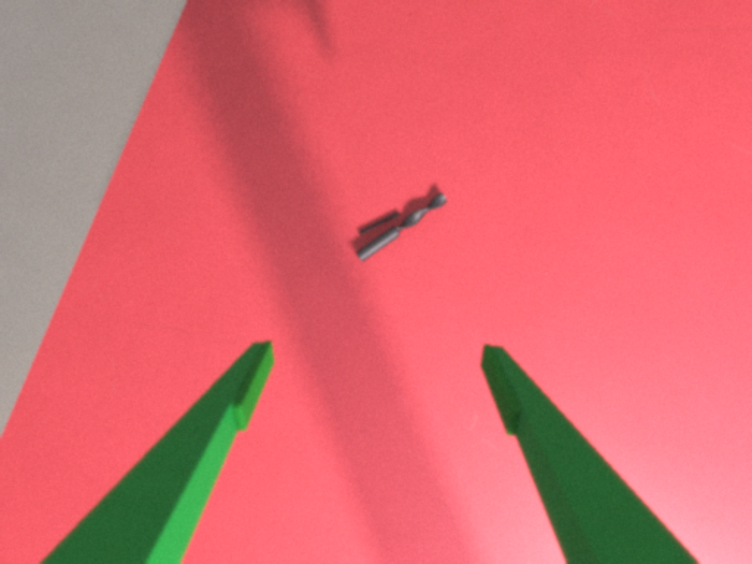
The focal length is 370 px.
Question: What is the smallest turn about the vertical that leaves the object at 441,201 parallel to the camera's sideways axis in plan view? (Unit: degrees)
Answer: 34

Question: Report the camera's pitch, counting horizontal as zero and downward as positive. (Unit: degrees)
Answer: 76

